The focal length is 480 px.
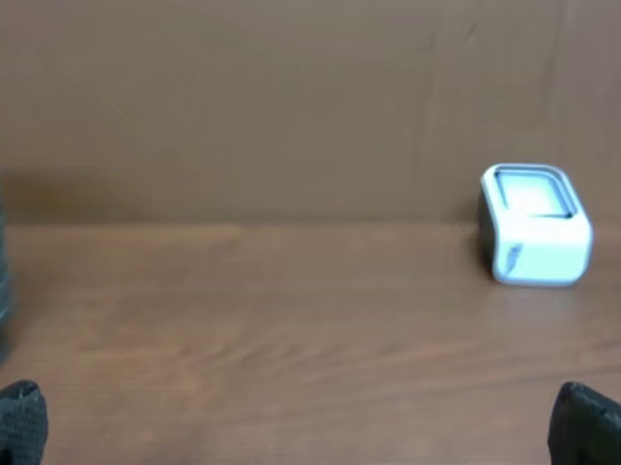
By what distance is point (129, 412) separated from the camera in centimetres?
33.2

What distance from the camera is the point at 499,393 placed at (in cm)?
35.7

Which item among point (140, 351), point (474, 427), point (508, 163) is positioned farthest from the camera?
point (508, 163)

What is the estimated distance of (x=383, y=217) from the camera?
0.634m

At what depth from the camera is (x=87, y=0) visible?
0.513 meters

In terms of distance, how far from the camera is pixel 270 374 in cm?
37.1

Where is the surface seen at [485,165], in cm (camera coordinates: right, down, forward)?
(22.0, -8.5, 61.2)

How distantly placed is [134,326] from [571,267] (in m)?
0.427

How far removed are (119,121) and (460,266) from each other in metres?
0.433

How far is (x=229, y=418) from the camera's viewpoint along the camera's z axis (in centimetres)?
33.0

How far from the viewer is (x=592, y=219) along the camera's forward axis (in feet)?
2.125

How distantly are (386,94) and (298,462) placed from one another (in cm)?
42.3

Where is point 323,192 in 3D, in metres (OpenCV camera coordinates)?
(0.016, -0.051, 0.616)

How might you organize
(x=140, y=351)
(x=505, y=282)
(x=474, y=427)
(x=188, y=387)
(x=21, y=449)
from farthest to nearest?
(x=505, y=282)
(x=140, y=351)
(x=188, y=387)
(x=474, y=427)
(x=21, y=449)

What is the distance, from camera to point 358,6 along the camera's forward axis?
20.87 inches

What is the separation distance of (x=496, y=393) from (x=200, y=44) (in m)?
0.462

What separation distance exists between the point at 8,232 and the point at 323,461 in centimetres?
52.2

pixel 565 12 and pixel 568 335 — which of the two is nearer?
pixel 568 335

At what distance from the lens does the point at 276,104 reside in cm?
56.9

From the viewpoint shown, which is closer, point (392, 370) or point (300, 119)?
point (392, 370)

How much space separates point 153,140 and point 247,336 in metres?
0.297

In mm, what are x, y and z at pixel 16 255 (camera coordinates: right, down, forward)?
(-345, 28, 543)
